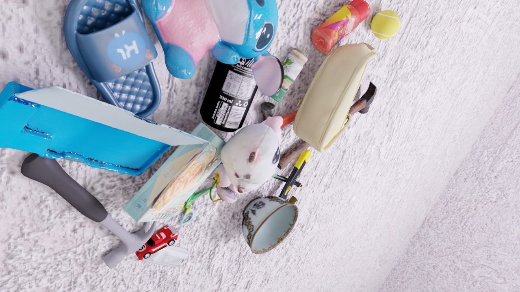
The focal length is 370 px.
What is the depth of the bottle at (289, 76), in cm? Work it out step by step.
Opposite edges: (301, 51), (272, 98)
Real size: about 11.2 cm
Size in pixels = sqrt((301 - 272)^2 + (98 - 51)^2) = 55 px
Distance = focal length * real size / size in pixels = 370 * 11.2 / 55 = 75.3 cm
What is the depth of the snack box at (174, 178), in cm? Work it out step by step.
Opposite edges: (217, 135), (138, 222)
Real size: about 21.4 cm
Size in pixels = sqrt((217 - 138)^2 + (222 - 135)^2) = 118 px
Distance = focal length * real size / size in pixels = 370 * 21.4 / 118 = 67.1 cm
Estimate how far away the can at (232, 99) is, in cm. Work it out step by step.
Opposite edges: (242, 58), (217, 129)
Real size: about 13.0 cm
Size in pixels = sqrt((242 - 217)^2 + (129 - 58)^2) = 75 px
Distance = focal length * real size / size in pixels = 370 * 13.0 / 75 = 64.1 cm
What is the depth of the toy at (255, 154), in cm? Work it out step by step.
Opposite edges: (253, 124), (252, 190)
Real size: about 12.5 cm
Size in pixels = sqrt((253 - 252)^2 + (190 - 124)^2) = 66 px
Distance = focal length * real size / size in pixels = 370 * 12.5 / 66 = 70.1 cm
